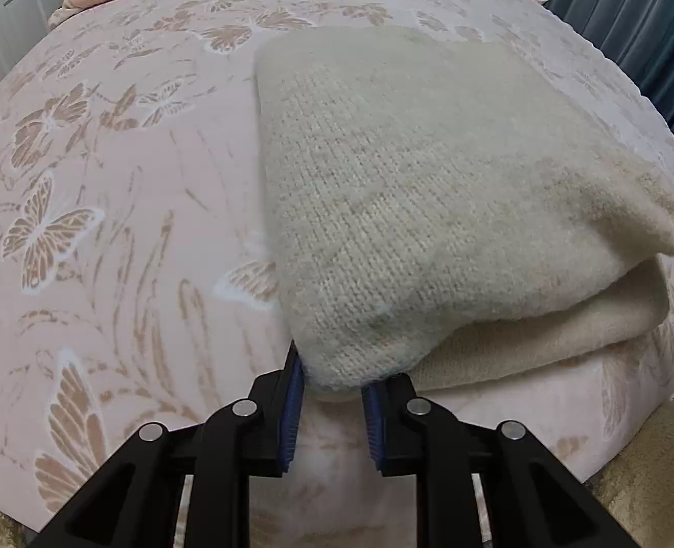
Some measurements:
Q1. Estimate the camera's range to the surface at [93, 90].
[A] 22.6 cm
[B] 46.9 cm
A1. A

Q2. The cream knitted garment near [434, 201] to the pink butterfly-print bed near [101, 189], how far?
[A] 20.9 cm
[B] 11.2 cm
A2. A

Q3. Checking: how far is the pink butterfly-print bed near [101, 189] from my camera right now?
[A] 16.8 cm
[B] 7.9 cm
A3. A

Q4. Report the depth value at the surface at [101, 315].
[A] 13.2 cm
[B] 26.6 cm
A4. A

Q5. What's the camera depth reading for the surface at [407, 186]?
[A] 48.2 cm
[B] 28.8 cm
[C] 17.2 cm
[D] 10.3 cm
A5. D

